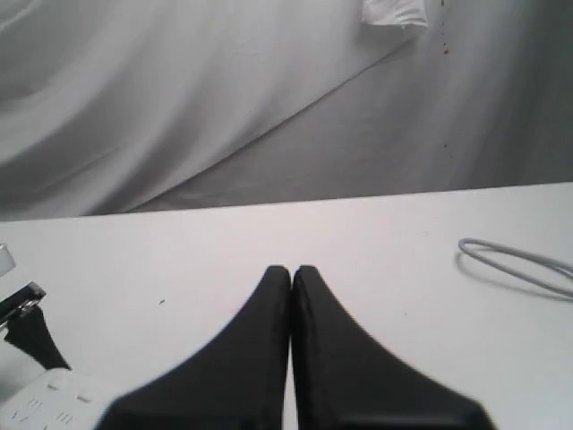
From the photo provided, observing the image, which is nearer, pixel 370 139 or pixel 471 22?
pixel 471 22

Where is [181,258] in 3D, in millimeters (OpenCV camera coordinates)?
(-150, 89, 633)

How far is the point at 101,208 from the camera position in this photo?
136.4 cm

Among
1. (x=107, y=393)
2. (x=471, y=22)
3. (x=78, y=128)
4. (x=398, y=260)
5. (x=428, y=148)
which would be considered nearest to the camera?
(x=107, y=393)

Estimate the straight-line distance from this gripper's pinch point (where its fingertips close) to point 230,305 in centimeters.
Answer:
40.4

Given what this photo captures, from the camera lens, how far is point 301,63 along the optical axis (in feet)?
3.719

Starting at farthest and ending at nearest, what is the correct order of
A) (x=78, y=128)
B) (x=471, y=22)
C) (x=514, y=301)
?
(x=78, y=128) → (x=471, y=22) → (x=514, y=301)

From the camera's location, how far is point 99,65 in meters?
1.188

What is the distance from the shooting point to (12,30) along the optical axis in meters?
1.171

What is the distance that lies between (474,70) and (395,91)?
19.4 cm

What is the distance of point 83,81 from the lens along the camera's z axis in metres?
1.213

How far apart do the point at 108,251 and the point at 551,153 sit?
1065 mm

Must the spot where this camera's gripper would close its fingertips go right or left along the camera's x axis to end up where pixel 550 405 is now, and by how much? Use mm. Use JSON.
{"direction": "right", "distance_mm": 189}

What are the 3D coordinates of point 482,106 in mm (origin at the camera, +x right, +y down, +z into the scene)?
(496, -228, 1124)

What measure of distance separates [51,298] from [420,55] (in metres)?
0.952

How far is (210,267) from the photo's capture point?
597 mm

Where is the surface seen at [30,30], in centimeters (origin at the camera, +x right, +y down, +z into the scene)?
(-66.9, -43.4, 116.9)

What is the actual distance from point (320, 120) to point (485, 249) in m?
0.742

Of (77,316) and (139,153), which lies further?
(139,153)

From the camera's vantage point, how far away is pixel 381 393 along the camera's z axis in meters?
0.059

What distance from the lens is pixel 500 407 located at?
328 mm

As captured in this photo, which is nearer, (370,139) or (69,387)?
(69,387)

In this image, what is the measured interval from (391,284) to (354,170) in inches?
30.60

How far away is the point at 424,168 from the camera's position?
121.2 centimetres

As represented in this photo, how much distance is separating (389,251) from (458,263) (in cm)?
8.4

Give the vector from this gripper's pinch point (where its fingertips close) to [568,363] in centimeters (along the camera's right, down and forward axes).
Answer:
(22.2, 9.8, 23.2)

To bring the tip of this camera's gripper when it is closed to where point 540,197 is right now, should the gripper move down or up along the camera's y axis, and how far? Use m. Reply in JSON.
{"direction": "up", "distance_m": 0.032}
